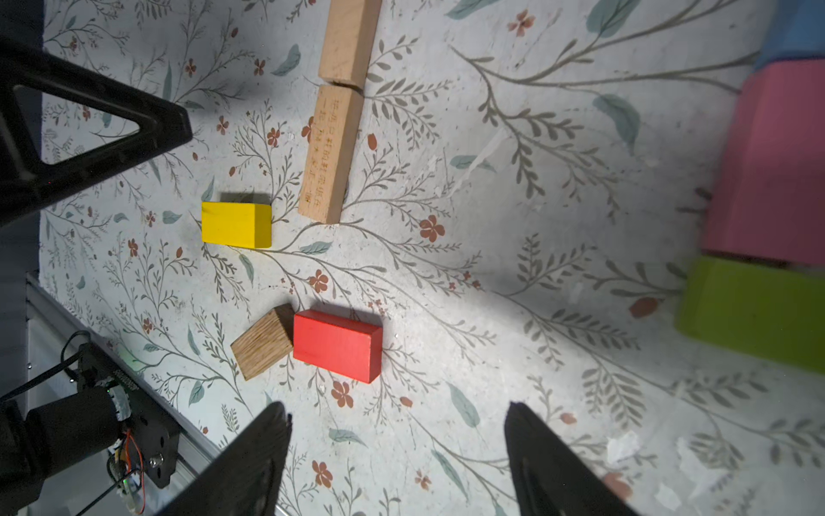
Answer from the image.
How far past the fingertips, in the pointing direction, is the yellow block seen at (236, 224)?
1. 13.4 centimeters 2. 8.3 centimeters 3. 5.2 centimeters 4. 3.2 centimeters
1.
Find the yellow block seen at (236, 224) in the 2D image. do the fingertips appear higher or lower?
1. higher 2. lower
2.
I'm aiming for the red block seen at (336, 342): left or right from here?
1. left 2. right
1.
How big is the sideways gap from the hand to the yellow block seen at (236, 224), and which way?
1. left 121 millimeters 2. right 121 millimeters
1.
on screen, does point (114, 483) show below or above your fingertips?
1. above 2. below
2.
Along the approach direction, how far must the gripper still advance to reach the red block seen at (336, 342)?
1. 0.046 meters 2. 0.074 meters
2.
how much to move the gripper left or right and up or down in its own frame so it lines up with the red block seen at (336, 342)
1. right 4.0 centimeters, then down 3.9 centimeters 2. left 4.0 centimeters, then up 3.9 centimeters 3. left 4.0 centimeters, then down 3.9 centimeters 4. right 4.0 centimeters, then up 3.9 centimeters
3.
